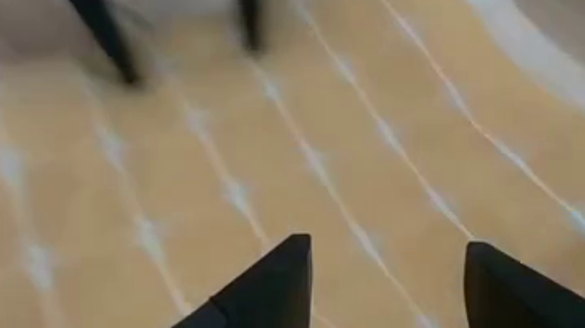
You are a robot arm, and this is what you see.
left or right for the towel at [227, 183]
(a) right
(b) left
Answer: b
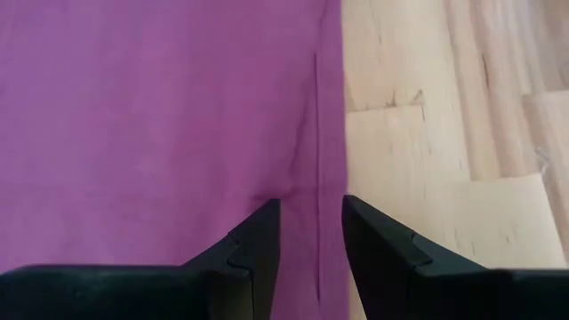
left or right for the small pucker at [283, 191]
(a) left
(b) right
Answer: a
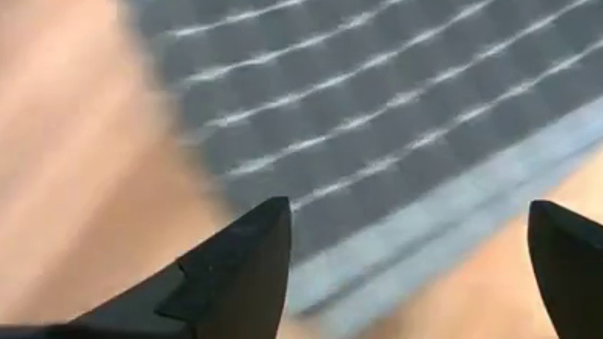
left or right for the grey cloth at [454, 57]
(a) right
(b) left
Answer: a
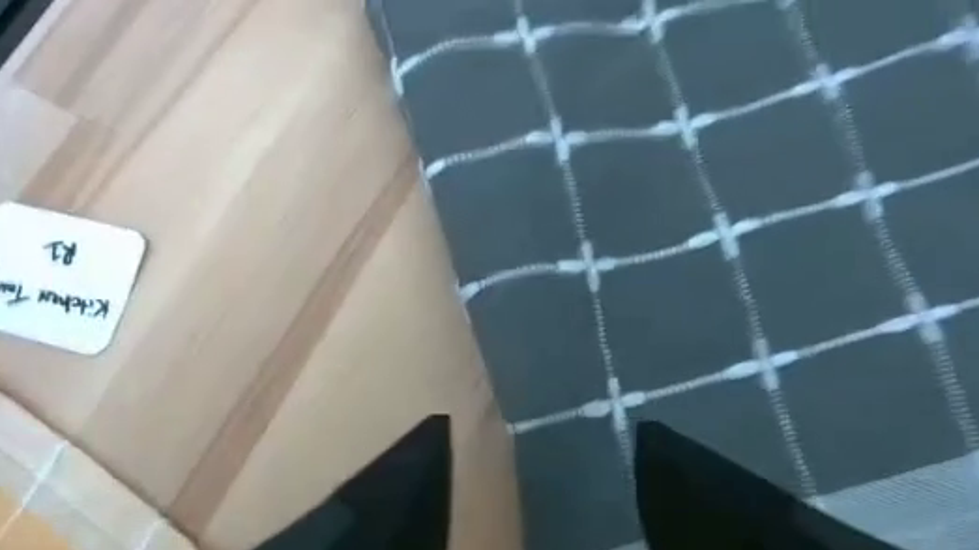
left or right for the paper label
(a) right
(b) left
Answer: b
